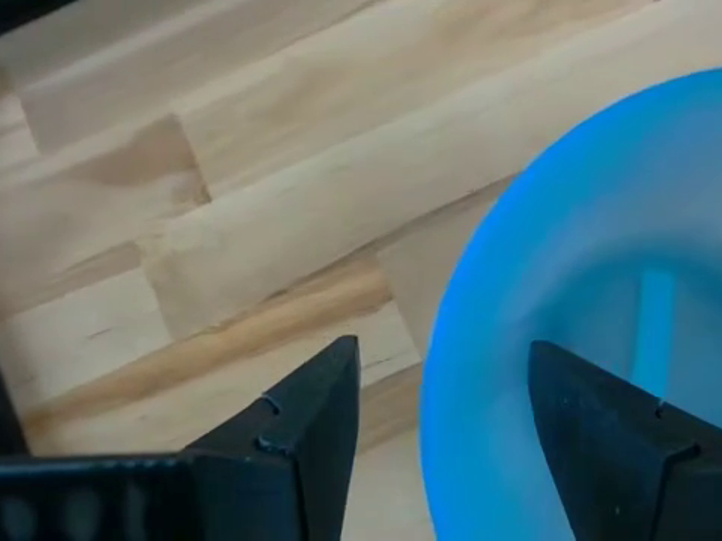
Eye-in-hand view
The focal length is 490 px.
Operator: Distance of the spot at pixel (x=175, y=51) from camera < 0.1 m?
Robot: no
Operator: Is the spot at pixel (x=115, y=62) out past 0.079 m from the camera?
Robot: yes
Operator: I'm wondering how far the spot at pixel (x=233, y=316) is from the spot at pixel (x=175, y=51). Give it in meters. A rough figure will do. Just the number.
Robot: 0.10
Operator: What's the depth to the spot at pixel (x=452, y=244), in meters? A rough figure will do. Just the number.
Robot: 0.18
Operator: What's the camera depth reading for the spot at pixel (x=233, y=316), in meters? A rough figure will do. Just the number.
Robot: 0.18
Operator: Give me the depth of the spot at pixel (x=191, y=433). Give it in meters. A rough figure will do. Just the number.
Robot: 0.18
